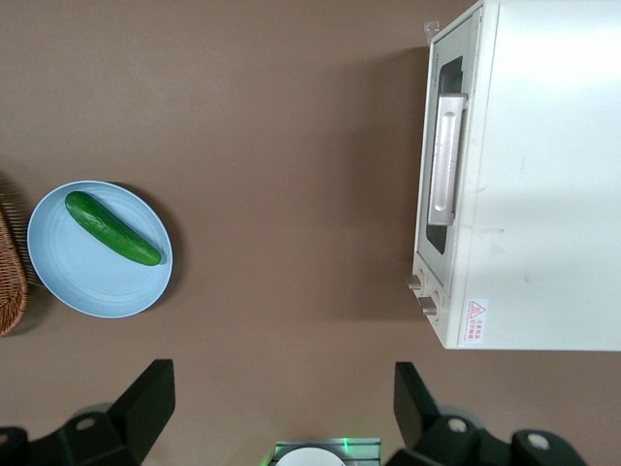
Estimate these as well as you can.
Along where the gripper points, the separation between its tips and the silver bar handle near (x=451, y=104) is 23.1 centimetres.
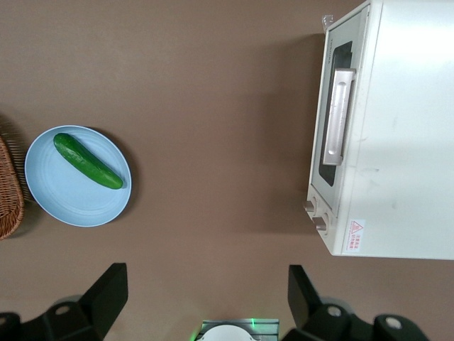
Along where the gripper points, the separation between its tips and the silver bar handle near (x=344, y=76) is 22.9 centimetres.
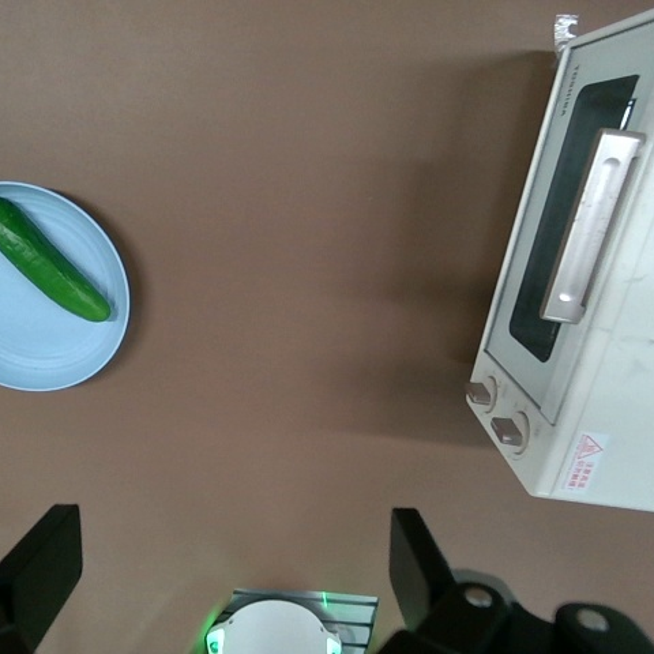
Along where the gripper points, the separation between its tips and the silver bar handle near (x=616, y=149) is 20.8 centimetres.
